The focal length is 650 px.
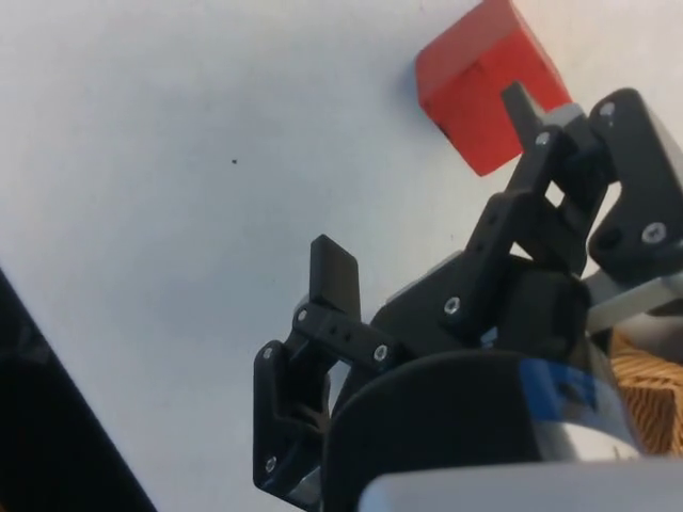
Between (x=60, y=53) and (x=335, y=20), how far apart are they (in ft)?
0.45

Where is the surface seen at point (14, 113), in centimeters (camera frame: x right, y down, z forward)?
(-17.1, -8.0, 34.1)

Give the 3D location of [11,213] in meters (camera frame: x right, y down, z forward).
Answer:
(-0.195, -0.031, 0.383)

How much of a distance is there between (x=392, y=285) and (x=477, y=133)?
14.6cm

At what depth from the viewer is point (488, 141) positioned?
27.6 cm

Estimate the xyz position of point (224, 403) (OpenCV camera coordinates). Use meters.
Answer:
(-0.089, 0.102, 0.485)

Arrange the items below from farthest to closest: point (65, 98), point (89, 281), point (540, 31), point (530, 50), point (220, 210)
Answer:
point (89, 281), point (220, 210), point (65, 98), point (540, 31), point (530, 50)

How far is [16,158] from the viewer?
358 millimetres

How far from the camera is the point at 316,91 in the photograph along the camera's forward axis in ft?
1.06

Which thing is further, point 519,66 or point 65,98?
point 65,98

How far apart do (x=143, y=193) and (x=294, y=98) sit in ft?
0.35

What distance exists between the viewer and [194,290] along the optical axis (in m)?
0.41

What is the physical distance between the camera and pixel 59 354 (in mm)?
461

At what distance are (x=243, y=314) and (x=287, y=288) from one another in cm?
3.8

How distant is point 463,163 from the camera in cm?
34.3

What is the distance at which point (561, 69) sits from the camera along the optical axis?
307 millimetres

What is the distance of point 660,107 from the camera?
1.040 ft

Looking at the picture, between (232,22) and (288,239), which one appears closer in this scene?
(232,22)

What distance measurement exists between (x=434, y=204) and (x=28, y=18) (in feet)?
0.73

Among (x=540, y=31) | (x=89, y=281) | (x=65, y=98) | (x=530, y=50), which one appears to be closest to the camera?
(x=530, y=50)

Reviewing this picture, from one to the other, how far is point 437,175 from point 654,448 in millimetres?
231

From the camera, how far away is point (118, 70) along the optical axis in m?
0.32

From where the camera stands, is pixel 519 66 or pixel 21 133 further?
pixel 21 133
